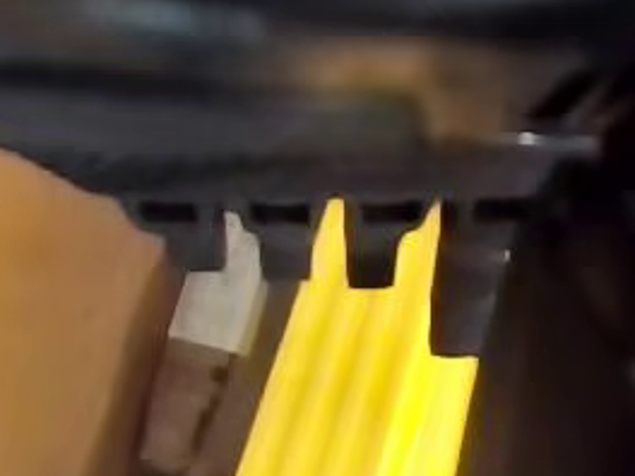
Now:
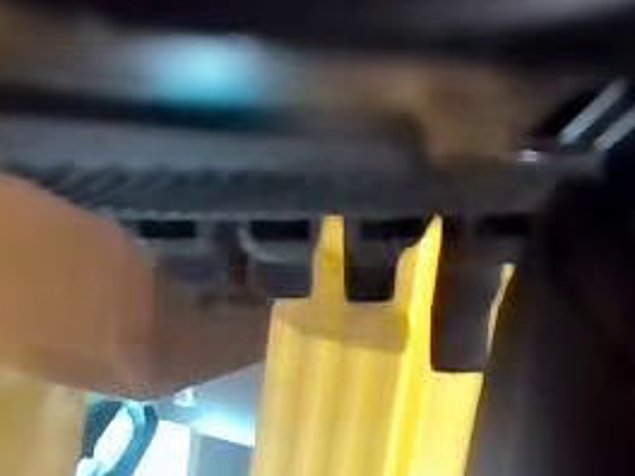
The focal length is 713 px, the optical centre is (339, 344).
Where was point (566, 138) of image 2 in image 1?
on the gripper
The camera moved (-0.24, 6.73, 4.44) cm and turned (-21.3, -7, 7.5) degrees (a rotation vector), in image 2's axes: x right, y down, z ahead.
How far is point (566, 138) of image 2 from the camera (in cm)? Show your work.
Same point in image 1: it moves with the camera, so can't triangulate
Depth by eye ~ 5.5 cm
